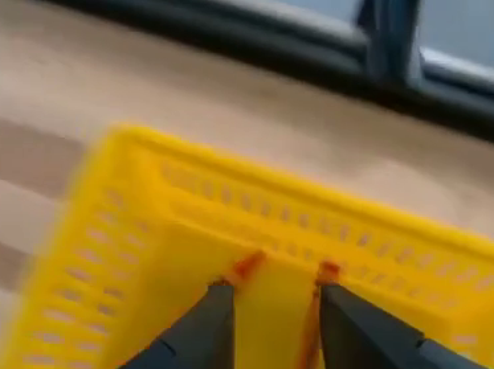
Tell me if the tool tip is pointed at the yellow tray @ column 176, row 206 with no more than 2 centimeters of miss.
No
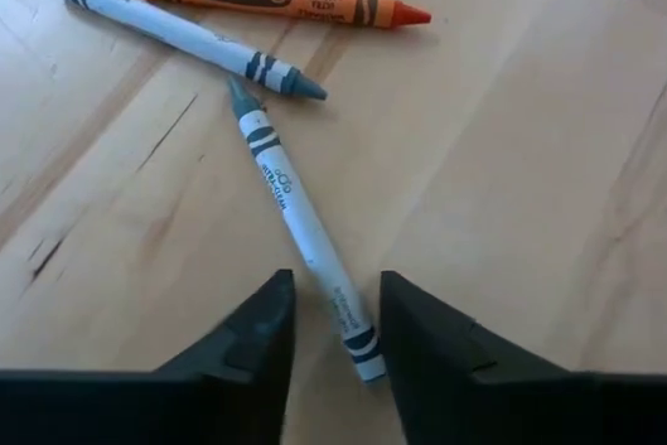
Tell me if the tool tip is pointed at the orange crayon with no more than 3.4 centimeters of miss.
No
